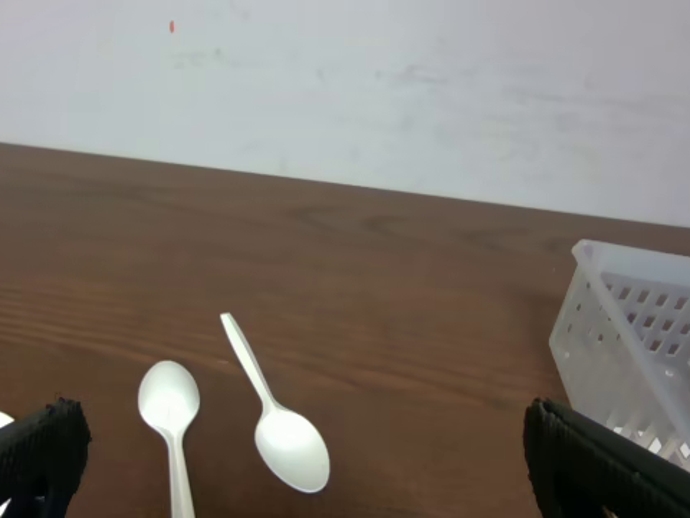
Considering only the image's vertical axis, to reach the spoon at [289, 441], which way does the white container at [631, 338] need to move?
down
Where is the white container at [631, 338] relative to the spoon at [289, 441] in the image, left or right?
right
Suppose the gripper extends 9 inches forward. Do the fingertips end up beyond the point level with the spoon at [289, 441]?
yep
